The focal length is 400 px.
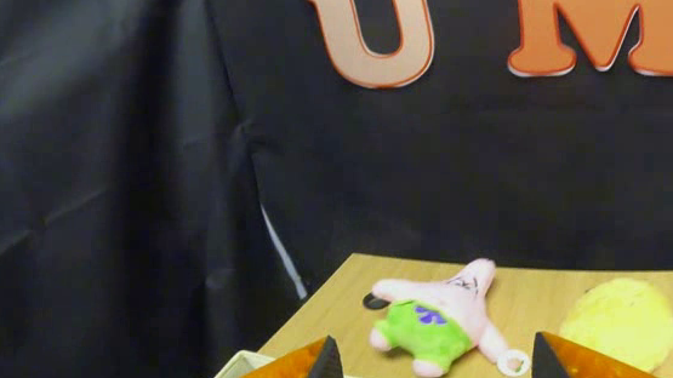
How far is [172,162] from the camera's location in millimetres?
928

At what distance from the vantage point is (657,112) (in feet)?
1.51

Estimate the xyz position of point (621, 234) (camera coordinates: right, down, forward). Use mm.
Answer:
(508, 102, 583)

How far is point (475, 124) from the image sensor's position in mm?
680

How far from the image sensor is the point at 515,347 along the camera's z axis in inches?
19.05

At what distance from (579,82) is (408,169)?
1.321 ft

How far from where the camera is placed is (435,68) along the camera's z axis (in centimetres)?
68.1

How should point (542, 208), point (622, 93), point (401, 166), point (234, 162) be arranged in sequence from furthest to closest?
point (234, 162)
point (401, 166)
point (542, 208)
point (622, 93)

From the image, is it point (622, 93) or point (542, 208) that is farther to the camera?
point (542, 208)

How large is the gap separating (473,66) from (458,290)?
0.43m

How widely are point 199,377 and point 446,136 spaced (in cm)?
91.9

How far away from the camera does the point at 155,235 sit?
0.89 m

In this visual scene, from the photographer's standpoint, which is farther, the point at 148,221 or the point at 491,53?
the point at 148,221

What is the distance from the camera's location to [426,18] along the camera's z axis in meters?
0.65

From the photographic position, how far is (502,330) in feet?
1.72

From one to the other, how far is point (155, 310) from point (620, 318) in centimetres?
93.7

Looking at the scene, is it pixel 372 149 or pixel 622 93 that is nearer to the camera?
pixel 622 93

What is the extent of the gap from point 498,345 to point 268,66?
85.8cm

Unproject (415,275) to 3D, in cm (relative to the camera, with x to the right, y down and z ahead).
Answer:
(14.2, 18.8, 72.0)

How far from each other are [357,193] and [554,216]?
0.46 m

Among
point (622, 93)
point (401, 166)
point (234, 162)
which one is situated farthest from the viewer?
point (234, 162)

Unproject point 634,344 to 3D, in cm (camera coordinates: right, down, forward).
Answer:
(32.8, 21.6, 32.9)

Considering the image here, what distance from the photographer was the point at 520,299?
1.882ft
